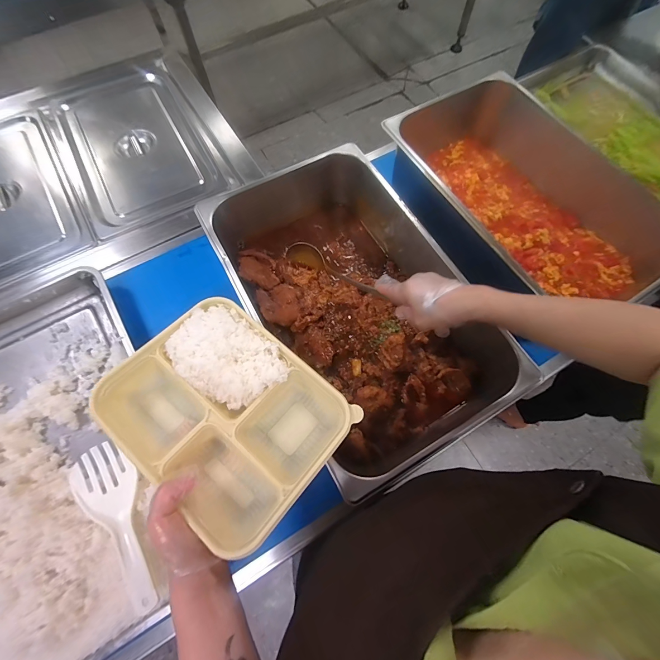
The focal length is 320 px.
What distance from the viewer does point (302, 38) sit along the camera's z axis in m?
2.198

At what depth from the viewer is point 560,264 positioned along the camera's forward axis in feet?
1.992

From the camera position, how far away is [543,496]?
0.743ft

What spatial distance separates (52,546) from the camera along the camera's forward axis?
0.422 meters

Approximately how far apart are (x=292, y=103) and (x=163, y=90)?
1276mm

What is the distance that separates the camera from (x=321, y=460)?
0.324 m

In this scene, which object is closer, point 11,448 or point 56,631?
point 56,631

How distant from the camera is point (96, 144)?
2.630 ft

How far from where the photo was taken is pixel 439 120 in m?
0.792

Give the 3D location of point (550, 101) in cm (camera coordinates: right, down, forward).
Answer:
(55.6, -57.8, 80.2)

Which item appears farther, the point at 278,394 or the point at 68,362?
the point at 68,362

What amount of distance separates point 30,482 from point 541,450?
4.852ft

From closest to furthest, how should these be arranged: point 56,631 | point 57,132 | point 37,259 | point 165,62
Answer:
point 56,631
point 37,259
point 57,132
point 165,62

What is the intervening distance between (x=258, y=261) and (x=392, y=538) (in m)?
0.490

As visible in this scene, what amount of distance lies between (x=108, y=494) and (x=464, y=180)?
88.2 cm

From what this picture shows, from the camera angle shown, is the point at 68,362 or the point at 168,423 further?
the point at 68,362

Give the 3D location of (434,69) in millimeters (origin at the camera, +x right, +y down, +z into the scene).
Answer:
(655, -1629, 1984)

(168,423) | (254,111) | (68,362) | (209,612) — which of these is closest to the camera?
(209,612)

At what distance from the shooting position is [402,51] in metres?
2.057

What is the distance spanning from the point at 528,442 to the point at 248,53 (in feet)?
9.237

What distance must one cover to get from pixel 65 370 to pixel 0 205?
481 millimetres

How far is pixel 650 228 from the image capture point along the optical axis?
551mm

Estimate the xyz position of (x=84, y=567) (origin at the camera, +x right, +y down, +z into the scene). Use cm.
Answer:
(-33.0, 31.9, 42.6)
